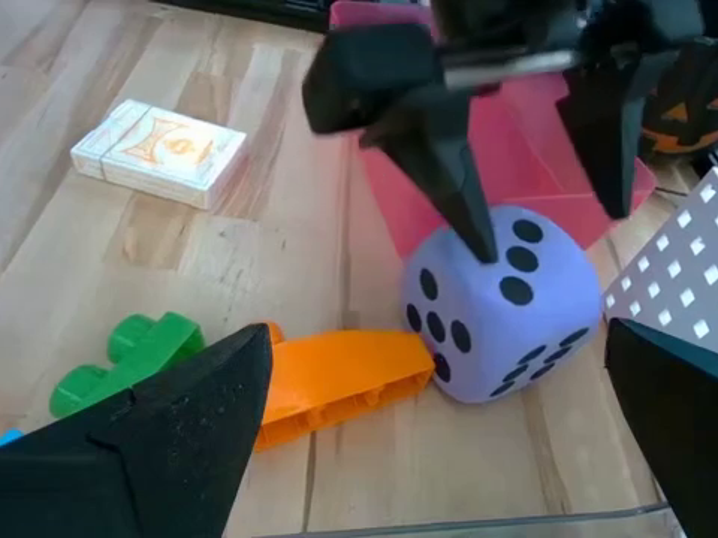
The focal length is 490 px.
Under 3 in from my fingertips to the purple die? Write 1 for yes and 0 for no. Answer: 0
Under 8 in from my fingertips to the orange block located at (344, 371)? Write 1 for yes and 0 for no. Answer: 1
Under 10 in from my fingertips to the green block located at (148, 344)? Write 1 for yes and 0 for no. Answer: 1
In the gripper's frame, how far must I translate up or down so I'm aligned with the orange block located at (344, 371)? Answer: 3.0 in down
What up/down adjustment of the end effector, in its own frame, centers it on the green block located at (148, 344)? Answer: 2.3 in down
